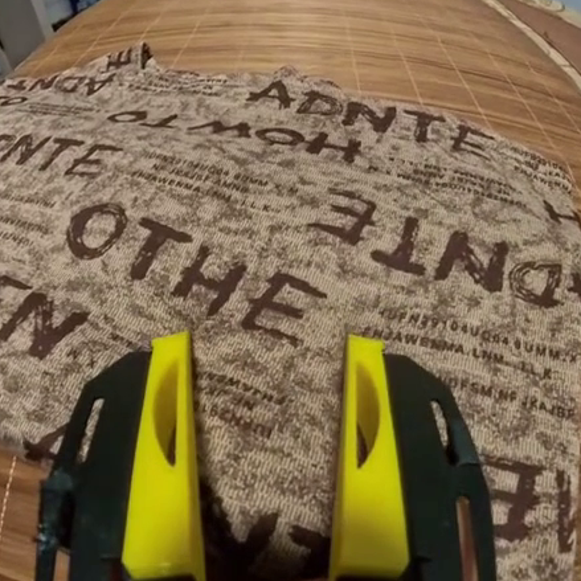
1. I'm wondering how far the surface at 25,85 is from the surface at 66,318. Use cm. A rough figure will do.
34
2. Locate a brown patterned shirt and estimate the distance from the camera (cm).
228,215, 20 cm
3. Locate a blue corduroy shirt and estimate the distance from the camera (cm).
Not in the image
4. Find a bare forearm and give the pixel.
Not in frame
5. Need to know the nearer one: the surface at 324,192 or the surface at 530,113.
surface at 324,192
